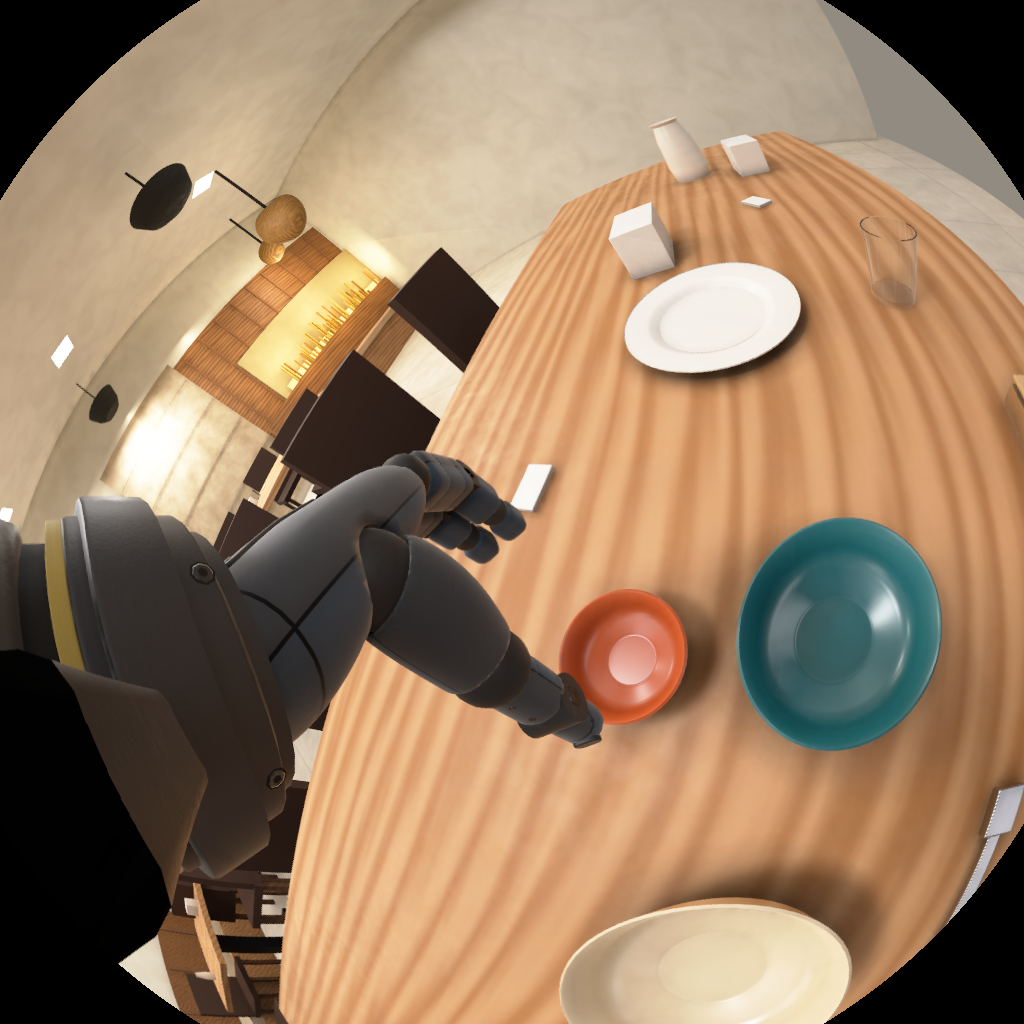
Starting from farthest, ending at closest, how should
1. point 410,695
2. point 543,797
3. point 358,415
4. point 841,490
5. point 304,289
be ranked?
point 304,289 → point 358,415 → point 410,695 → point 543,797 → point 841,490

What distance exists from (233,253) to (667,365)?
626.1cm

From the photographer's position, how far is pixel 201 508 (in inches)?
127.81

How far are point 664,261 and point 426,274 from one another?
3.558 feet

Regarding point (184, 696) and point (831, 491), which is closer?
point (184, 696)

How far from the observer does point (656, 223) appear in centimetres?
42.5

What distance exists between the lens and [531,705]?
0.09 m

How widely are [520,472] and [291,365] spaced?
16.902 feet

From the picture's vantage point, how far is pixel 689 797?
0.568 ft

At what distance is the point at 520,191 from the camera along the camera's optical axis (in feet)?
10.71

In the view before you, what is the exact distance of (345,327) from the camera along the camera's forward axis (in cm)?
445.9

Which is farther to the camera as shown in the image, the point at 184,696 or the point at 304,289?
the point at 304,289

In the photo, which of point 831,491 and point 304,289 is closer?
point 831,491

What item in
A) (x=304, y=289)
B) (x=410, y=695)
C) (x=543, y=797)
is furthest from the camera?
(x=304, y=289)

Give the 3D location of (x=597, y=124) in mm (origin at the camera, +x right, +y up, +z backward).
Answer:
(922, 4179, -2189)

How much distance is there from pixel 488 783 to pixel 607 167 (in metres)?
4.95

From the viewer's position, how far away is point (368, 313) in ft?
15.51

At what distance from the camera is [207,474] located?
3.30 meters

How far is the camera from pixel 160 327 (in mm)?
2612

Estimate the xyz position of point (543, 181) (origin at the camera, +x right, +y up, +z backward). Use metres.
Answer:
(0.381, 3.997, -3.066)

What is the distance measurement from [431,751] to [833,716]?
0.37 metres

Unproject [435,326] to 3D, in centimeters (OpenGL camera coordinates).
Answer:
(-29.2, 70.7, -123.3)

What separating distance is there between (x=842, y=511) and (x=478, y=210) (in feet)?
17.54
